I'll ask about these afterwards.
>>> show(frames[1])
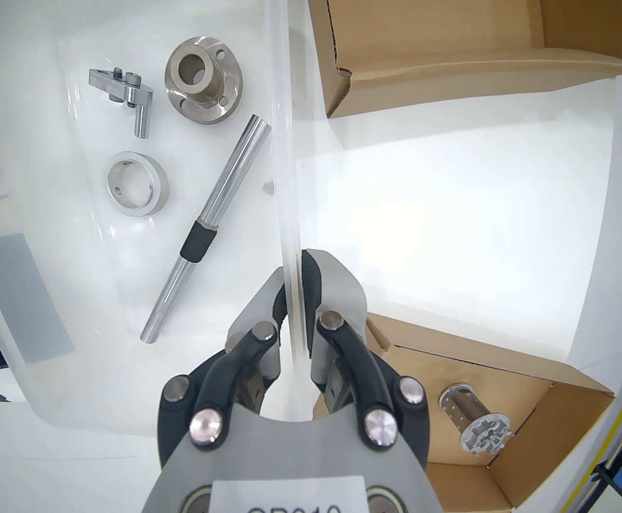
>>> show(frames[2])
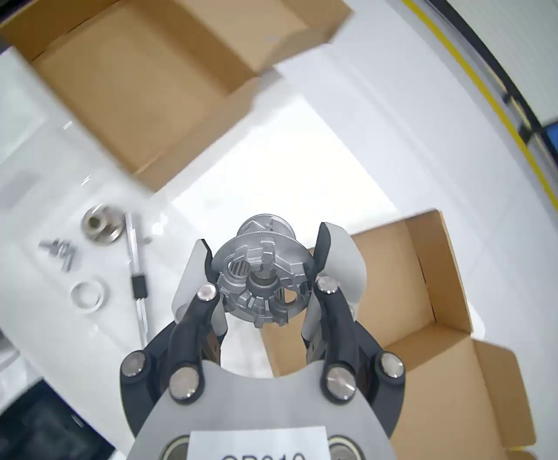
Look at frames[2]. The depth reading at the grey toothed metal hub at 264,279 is 0.116 m.
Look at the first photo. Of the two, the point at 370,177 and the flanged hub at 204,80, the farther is the point at 370,177.
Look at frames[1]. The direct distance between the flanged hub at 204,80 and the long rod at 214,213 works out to 0.097 m.
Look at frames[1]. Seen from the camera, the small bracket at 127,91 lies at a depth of 0.164 m.
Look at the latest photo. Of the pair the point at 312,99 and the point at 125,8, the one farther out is the point at 312,99.
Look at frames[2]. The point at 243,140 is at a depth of 0.339 m.
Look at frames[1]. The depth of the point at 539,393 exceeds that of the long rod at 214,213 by 0.087 m.
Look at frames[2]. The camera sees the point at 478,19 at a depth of 0.978 m.
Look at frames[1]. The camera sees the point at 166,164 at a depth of 0.197 m.
